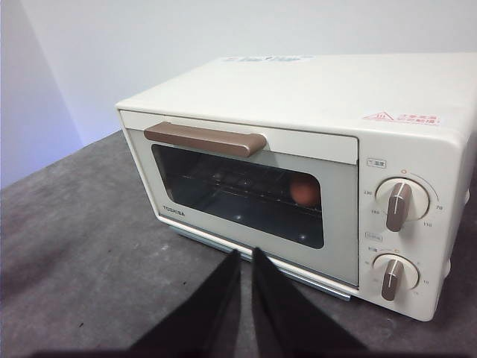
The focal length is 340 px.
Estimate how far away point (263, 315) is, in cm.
9.2
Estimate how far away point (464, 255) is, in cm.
38.5
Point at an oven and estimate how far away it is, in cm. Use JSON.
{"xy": [298, 96], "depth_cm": 31.8}
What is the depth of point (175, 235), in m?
0.500
